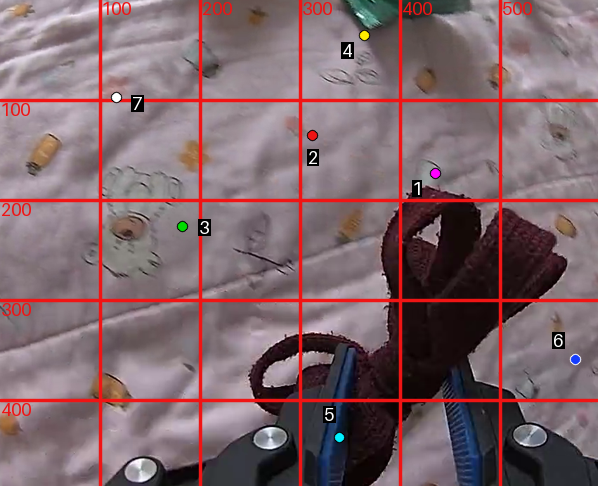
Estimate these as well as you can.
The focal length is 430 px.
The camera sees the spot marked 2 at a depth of 24.5 centimeters.
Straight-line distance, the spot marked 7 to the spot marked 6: 35.2 centimeters.
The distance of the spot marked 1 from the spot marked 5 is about 21.0 centimeters.
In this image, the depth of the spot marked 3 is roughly 21.9 centimeters.
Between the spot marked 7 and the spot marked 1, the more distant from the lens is the spot marked 1.
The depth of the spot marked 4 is 27.0 centimeters.
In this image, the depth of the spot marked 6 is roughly 26.1 centimeters.
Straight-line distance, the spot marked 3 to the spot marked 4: 17.5 centimeters.
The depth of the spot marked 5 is 8.9 centimeters.
